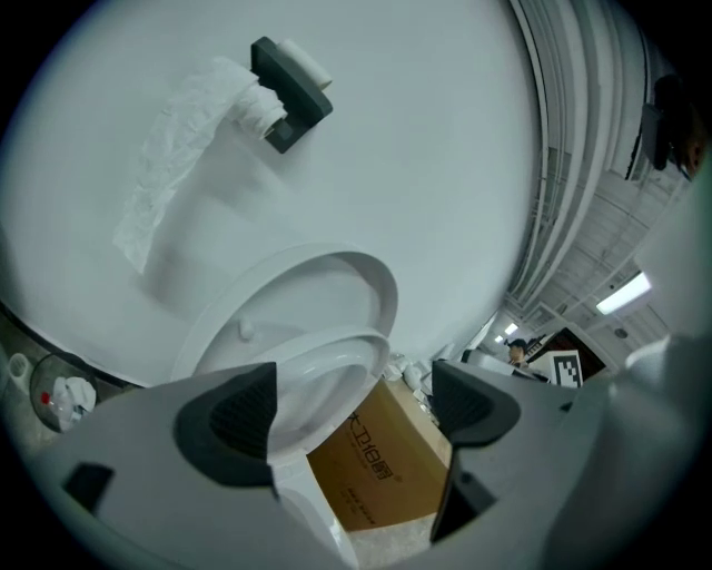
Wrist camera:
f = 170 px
What's the camera's distance to the spot at <365, 318> in mm? Answer in JSON. Answer: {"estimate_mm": 332}
From the camera, how far is the spot at <393, 435> in mm? Answer in JSON. Answer: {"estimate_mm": 521}
Tell which is farther away: the spot at <465, 379> or the spot at <256, 347>. Answer in JSON. Answer: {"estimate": "spot at <256, 347>"}
Estimate depth: the spot at <248, 238>. Use mm. Answer in JSON. Answer: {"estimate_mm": 310}
